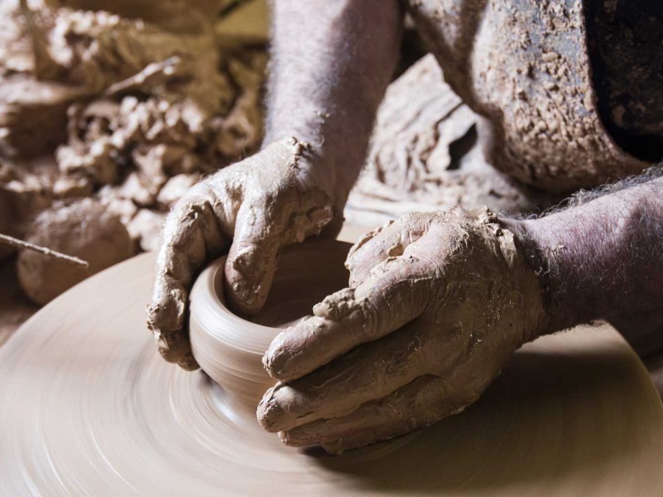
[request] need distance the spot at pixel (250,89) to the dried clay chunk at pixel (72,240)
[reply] About 32.6 centimetres apart.
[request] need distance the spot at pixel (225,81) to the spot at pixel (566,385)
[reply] About 60.1 centimetres apart.
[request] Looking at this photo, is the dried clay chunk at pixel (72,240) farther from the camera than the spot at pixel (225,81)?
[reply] No.
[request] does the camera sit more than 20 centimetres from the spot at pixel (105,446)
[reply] Yes.
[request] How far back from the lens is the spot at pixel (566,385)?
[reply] 44.5 centimetres from the camera.
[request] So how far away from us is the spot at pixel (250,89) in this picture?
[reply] 95.6 centimetres.
